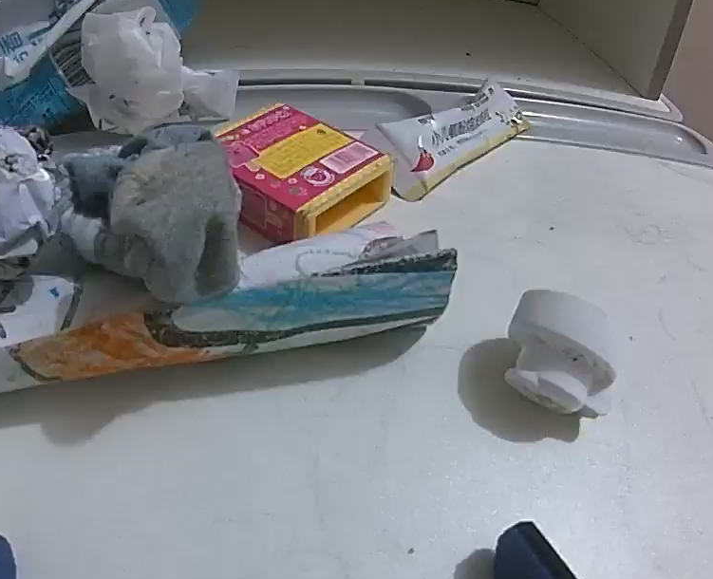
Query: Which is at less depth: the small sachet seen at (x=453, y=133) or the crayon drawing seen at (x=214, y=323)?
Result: The crayon drawing.
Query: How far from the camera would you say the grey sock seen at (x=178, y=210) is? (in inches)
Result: 3.8 in.
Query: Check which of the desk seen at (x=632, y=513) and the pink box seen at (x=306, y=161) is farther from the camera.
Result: The pink box.
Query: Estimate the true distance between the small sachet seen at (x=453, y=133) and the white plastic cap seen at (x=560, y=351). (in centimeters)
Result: 10.9 cm.
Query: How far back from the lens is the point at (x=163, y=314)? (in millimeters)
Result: 109 mm.
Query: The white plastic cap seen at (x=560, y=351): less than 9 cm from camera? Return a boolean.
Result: False
